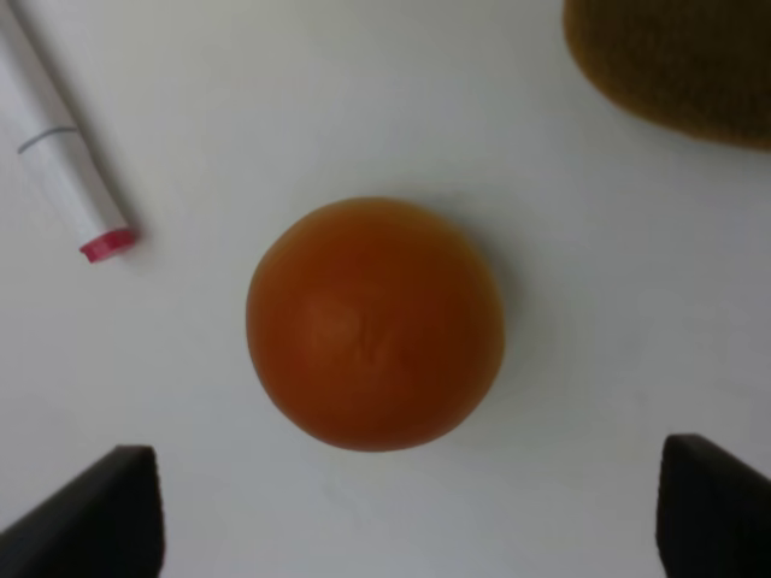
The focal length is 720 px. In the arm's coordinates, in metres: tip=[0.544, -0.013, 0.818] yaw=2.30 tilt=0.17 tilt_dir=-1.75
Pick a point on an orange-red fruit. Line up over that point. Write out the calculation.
Orange-red fruit: pixel (375, 323)
Where the gripper would land: (425, 378)
Error right in the image ≈ -0.011 m
Error up in the image ≈ 0.013 m
Image right, in the arm's axes = (cos(yaw), sin(yaw)) = (cos(2.30), sin(2.30)) = (-0.666, 0.746)
Image up, in the arm's axes = (-sin(yaw), cos(yaw)) = (-0.746, -0.666)
Move = error right × image right + error up × image up = -0.011 × (-0.666, 0.746) + 0.013 × (-0.746, -0.666) = (-0.002, -0.017) m
Goal = tip + move = (0.544, -0.013) + (-0.002, -0.017) = (0.542, -0.030) m
Length of the move = √((-0.002)² + (-0.017)²) = 0.017 m
Lined up already (within 0.02 m)? 0.017 < 0.02, so yes
